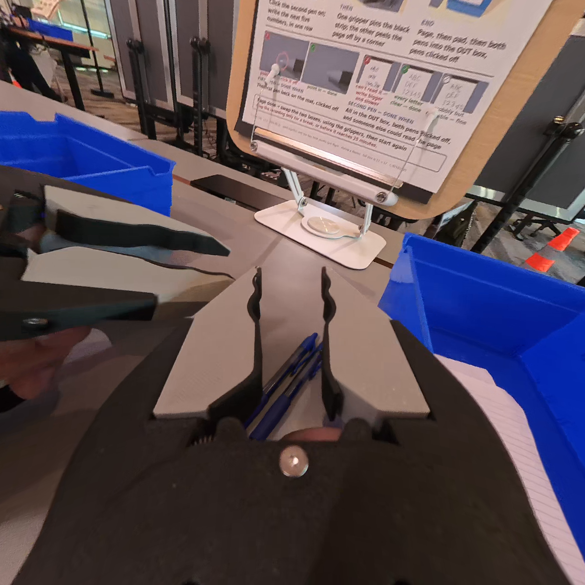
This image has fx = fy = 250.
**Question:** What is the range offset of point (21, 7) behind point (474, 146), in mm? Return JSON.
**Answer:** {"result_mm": 2728}

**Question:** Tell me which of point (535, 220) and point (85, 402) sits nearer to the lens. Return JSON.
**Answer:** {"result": "point (85, 402)"}

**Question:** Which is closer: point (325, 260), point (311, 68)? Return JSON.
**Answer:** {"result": "point (311, 68)"}

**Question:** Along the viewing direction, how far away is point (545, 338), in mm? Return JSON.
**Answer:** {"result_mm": 285}

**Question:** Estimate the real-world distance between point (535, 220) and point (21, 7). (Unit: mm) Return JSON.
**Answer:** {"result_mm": 7440}

